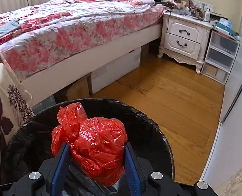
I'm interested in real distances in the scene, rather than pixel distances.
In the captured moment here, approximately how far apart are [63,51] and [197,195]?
81.6 centimetres

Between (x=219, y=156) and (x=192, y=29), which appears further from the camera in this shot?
(x=192, y=29)

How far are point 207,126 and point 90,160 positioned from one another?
112.9cm

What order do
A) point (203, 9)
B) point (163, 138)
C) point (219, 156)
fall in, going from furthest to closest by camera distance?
1. point (203, 9)
2. point (219, 156)
3. point (163, 138)

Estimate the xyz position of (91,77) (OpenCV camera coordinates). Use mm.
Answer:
(-203, -148, 1093)

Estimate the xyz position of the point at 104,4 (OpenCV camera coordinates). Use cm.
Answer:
(-11.9, -83.1, 119.2)

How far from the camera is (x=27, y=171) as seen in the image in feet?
0.70

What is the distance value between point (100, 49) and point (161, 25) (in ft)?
3.16

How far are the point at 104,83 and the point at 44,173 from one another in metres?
1.19

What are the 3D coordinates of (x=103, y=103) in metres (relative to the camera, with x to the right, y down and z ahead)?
(-0.034, 0.011, 0.302)

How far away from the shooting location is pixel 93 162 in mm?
100

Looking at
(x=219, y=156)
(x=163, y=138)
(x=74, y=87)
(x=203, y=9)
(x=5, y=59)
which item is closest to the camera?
(x=163, y=138)

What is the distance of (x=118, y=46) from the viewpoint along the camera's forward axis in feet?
3.68

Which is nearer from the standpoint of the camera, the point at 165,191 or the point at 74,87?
the point at 165,191

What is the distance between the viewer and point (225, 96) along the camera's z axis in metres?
1.21

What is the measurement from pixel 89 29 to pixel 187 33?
3.535 ft

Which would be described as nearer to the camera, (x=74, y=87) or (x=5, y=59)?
(x=5, y=59)

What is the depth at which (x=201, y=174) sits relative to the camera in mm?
726

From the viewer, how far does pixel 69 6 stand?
3.709 ft

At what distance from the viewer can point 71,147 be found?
108 millimetres

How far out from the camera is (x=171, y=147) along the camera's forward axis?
34.31 inches

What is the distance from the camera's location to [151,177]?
0.07 metres

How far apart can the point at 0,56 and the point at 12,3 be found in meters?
2.57
